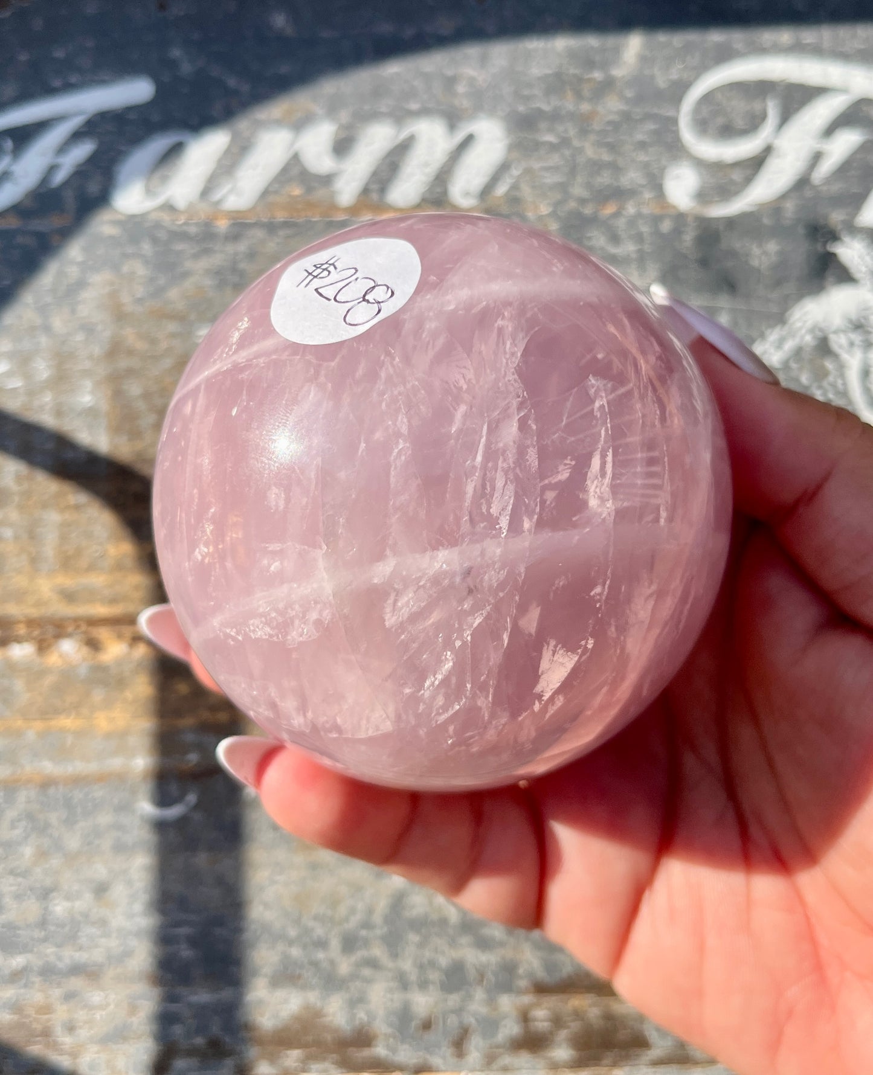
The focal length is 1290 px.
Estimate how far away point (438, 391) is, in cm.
16.5
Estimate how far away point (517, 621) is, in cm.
16.6
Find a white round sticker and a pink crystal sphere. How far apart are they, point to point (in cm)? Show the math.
White round sticker: at (344, 289), depth ≈ 17.7 cm
Pink crystal sphere: at (442, 502), depth ≈ 16.3 cm
Difference across the image ≈ 3.2 cm
Depth difference = 17.7 - 16.3 = 1.4 cm
Distance = √(difference across the image² + depth difference²) = √(3.2² + 1.4²) = 3.5 cm
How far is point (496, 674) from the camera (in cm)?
16.7
